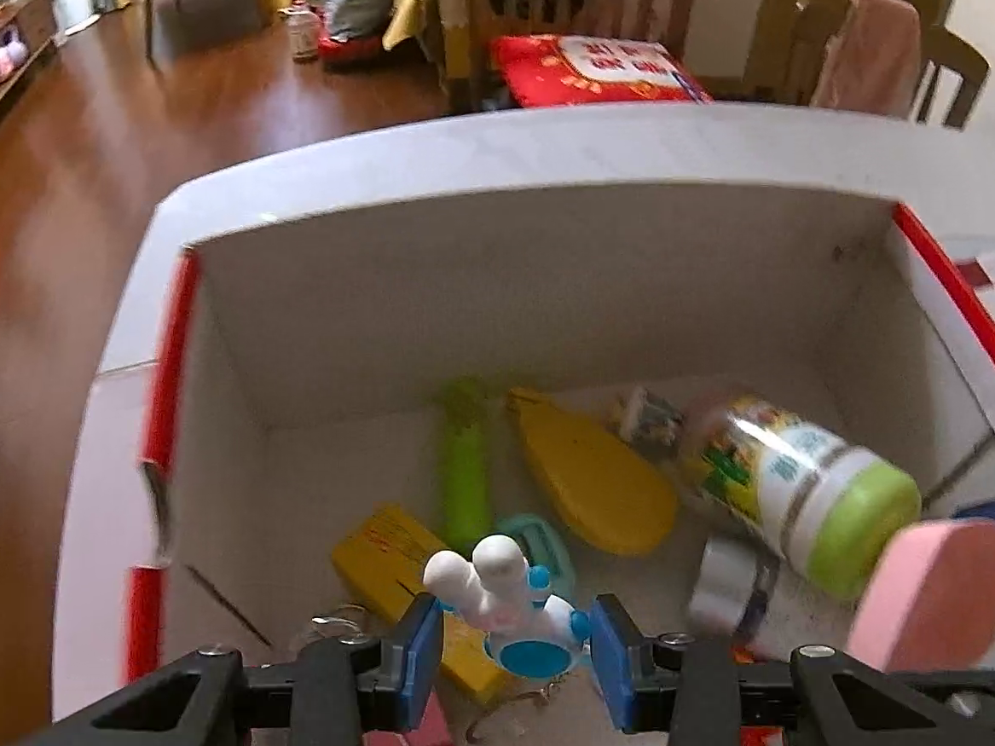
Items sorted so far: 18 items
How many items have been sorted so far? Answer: So far, 18 items have been sorted.
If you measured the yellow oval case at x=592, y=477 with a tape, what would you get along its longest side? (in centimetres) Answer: 7.8 cm
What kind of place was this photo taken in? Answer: It looks like a room in a home, with a wooden floor and chairs in the background.
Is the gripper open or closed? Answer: The gripper is partly open, with a small white and blue object between its fingers.
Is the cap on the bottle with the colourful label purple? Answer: No, it's light green.
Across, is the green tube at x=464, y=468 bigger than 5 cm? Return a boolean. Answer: false
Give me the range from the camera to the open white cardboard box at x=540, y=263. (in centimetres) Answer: 22.5 cm
